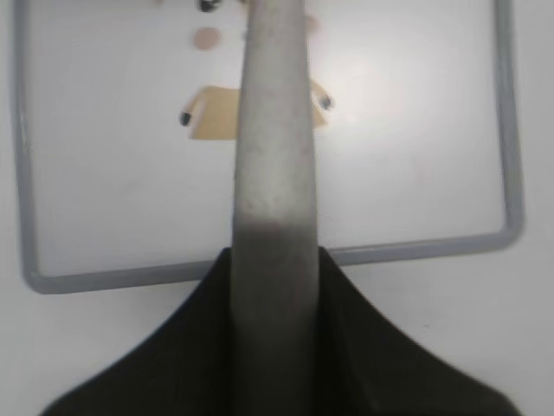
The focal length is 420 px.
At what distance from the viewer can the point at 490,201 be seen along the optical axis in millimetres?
182

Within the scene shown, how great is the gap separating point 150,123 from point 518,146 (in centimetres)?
16.1

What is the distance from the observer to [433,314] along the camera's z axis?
191 millimetres

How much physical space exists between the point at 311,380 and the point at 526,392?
151mm

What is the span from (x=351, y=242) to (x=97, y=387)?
5.52 inches

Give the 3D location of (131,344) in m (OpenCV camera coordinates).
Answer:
(-0.071, 0.073, 0.206)

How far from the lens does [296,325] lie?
0.277ft

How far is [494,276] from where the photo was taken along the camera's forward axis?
187mm

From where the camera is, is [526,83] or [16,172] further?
[16,172]

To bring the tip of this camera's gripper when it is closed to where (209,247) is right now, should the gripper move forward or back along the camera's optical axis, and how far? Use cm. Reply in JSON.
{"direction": "forward", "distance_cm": 7.4}

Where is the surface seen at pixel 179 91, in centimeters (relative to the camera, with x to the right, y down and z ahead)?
(-4.5, -4.6, 19.4)

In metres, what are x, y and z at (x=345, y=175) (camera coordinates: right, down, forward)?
(0.030, -0.007, 0.188)

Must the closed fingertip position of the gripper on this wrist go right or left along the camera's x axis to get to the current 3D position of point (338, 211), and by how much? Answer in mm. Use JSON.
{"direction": "right", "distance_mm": 28}

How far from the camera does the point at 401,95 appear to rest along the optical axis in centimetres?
18.4

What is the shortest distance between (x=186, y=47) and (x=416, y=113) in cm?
10.6

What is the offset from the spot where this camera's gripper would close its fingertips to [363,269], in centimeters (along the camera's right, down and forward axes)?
(4.0, 1.0, 7.3)

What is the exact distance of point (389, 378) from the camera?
62 millimetres

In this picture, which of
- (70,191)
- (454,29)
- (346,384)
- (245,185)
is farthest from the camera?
(70,191)

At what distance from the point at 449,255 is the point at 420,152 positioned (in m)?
0.046

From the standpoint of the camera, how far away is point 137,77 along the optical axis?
196mm

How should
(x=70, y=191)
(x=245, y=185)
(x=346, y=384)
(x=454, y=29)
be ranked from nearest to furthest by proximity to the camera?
(x=346, y=384), (x=245, y=185), (x=454, y=29), (x=70, y=191)

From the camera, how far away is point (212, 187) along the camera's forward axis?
194mm

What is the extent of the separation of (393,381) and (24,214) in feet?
0.661

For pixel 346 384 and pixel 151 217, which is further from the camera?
pixel 151 217

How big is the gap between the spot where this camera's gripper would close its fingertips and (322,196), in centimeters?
7.5

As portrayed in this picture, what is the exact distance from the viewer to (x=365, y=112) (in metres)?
0.186

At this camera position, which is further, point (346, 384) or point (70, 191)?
point (70, 191)
